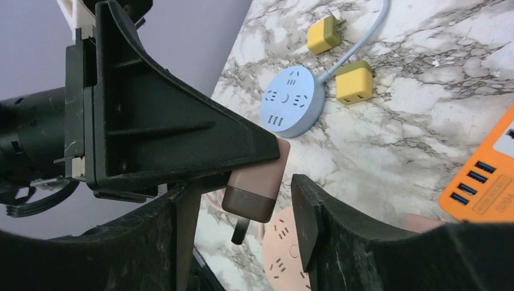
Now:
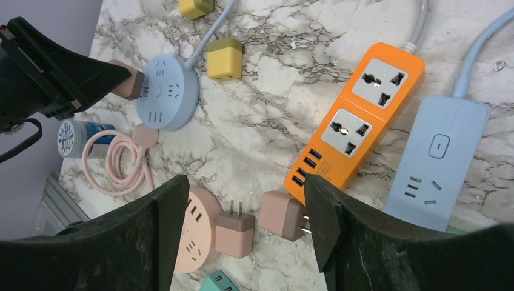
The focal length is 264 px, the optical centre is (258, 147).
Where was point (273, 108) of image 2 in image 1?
[412, 127]
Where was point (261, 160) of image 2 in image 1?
[396, 182]
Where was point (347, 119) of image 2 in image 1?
out of view
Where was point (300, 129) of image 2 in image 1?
[450, 147]
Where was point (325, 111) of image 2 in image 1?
[488, 124]
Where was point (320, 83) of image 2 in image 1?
[476, 97]
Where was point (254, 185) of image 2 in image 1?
[387, 209]
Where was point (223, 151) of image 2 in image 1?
[347, 173]
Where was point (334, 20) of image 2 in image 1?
[492, 33]
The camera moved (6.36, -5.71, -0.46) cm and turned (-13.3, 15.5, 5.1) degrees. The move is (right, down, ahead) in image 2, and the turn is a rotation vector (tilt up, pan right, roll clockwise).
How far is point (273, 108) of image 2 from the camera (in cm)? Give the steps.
Same point in image 1: (412, 127)
Lens distortion: small
Without the rotation = (412, 127) rotated by (13.3, -15.5, -5.1) degrees = (328, 59)
Parallax in x = 328 - 273 = 55 px
Pixels from centre = 328 - 258 = 70 px
Depth = (focal length * move right - pixels from centre * move ahead) / parallax = (264 * 6.36 - 70 * (-0.46)) / 55 = (1679.04 - (-32.2)) / 55 = 1711.24 / 55 = 31.1 cm
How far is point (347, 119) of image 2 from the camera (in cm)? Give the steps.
Same point in image 1: out of view, so can't triangulate
Depth by eye ≈ 23.3 cm
